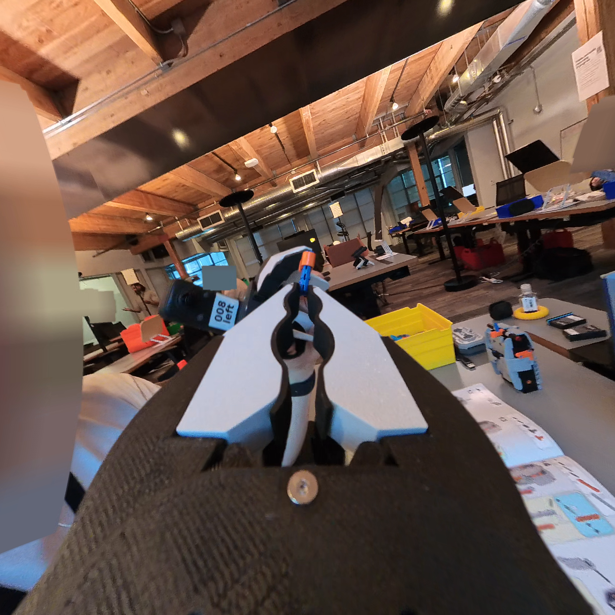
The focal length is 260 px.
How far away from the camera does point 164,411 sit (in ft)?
0.23

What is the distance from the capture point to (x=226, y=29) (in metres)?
2.40

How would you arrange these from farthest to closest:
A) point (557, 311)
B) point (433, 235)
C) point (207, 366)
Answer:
point (433, 235)
point (557, 311)
point (207, 366)

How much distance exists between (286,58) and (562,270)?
3240 millimetres

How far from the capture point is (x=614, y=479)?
0.29 meters

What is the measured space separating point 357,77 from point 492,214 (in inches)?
79.13

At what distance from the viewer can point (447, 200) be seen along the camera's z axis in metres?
4.93

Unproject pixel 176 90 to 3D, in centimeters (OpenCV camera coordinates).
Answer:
(-129.8, -215.3, 256.0)

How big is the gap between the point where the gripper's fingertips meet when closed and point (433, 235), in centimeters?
488.6

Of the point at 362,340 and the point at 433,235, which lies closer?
the point at 362,340

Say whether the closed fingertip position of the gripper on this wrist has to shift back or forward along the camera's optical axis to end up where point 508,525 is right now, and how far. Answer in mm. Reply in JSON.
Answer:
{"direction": "back", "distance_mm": 105}

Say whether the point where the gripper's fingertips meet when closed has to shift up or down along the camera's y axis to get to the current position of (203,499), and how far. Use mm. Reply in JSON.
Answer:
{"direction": "down", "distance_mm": 49}

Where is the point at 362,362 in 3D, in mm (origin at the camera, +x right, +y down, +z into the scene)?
(18, 18, 84)

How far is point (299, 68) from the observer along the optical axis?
2.42 meters

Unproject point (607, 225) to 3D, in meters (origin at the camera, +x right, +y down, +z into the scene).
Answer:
(3.042, -0.832, 2.613)

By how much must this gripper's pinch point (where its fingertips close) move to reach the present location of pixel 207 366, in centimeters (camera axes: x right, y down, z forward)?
(-3.1, 3.2, -7.0)

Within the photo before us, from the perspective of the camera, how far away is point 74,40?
2.25 metres

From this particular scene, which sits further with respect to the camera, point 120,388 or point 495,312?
point 495,312

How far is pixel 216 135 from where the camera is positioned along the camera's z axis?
2645 mm

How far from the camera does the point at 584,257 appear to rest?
7.765 ft

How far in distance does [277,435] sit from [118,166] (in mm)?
3773

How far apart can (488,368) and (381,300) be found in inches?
133.05

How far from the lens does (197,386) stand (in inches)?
2.99

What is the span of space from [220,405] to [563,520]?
40.6 cm

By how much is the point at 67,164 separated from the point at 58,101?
584 mm

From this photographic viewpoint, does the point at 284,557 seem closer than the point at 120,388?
Yes

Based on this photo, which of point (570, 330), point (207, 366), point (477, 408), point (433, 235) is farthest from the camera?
point (433, 235)
